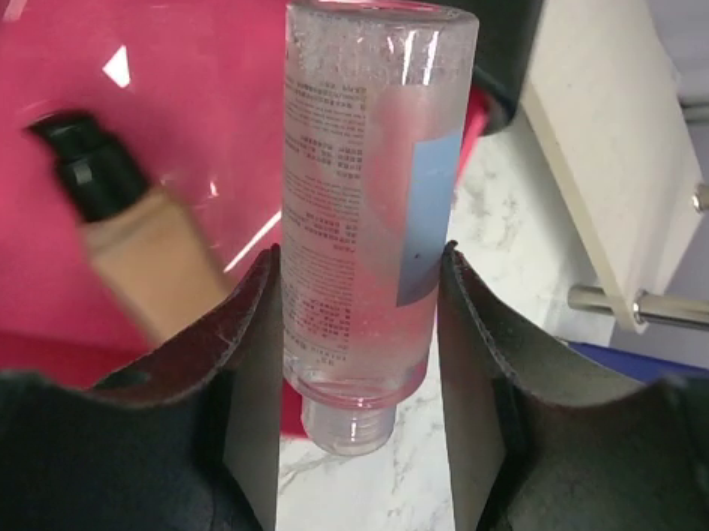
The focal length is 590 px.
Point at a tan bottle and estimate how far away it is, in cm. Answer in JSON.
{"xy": [146, 246], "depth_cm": 17.0}
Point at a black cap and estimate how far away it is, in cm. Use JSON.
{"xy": [102, 180], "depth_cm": 16.4}
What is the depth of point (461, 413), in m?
0.095
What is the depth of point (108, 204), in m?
0.165
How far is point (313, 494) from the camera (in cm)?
36.9
